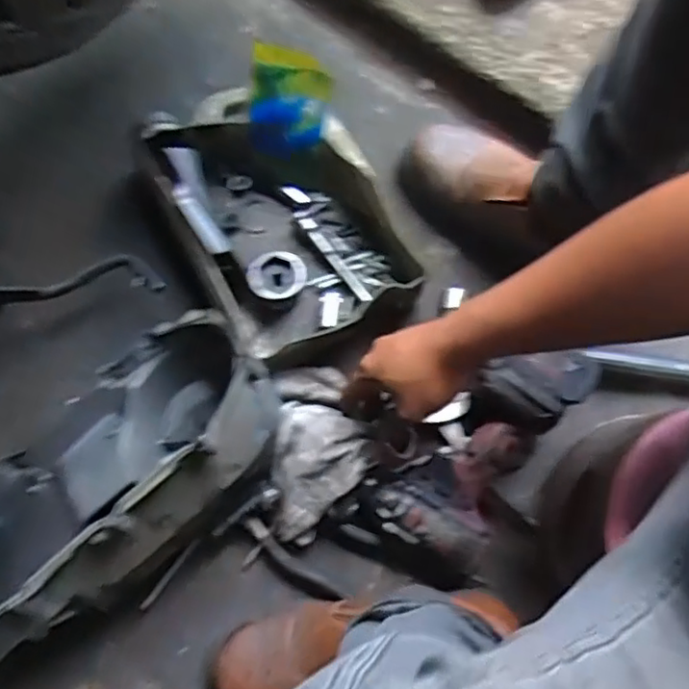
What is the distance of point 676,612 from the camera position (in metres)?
0.285

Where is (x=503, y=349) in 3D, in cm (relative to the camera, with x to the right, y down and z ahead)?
(11.6, 0.4, 47.5)

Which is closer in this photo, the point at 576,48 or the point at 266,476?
the point at 266,476

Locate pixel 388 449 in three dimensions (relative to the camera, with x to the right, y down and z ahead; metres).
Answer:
(0.041, 0.098, 0.603)

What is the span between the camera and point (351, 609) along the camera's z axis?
0.567 metres

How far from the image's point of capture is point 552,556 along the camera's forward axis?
2.084 feet

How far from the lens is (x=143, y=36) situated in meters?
0.812

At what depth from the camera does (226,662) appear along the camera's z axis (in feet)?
1.905

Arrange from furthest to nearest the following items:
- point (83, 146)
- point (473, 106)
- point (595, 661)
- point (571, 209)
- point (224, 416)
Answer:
1. point (473, 106)
2. point (83, 146)
3. point (571, 209)
4. point (224, 416)
5. point (595, 661)

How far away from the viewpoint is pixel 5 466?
2.034ft

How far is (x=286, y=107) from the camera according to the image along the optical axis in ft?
2.261

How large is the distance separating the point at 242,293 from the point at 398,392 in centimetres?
23.0

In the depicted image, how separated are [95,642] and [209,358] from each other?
29.1 cm

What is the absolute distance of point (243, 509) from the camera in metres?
0.619

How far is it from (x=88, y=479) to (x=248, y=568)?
0.177 metres

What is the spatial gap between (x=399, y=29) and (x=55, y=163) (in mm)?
486

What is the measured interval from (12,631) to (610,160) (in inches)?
23.97

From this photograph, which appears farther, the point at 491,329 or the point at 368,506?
the point at 368,506

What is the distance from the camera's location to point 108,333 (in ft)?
2.334

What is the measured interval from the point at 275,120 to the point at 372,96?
174 millimetres

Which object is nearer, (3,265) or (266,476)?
(266,476)

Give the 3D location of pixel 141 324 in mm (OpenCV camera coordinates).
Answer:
(-221, -22, 710)

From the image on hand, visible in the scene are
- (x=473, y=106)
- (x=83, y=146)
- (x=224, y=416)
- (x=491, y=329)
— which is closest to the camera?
(x=491, y=329)
